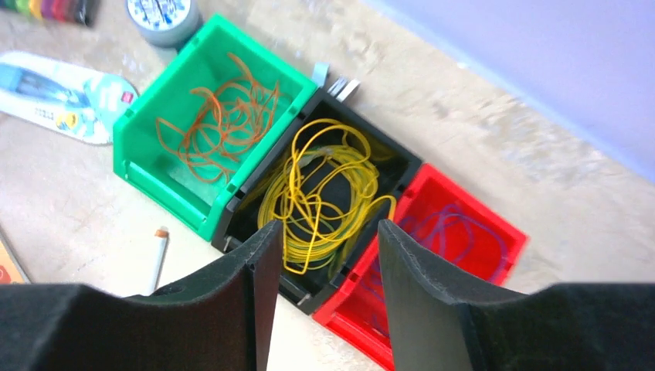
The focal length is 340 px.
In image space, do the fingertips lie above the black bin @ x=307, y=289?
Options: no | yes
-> yes
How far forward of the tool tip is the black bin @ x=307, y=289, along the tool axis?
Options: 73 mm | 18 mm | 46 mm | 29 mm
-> 46 mm
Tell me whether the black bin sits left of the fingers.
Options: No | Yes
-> Yes
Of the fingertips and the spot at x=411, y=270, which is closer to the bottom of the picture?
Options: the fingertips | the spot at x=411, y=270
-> the spot at x=411, y=270
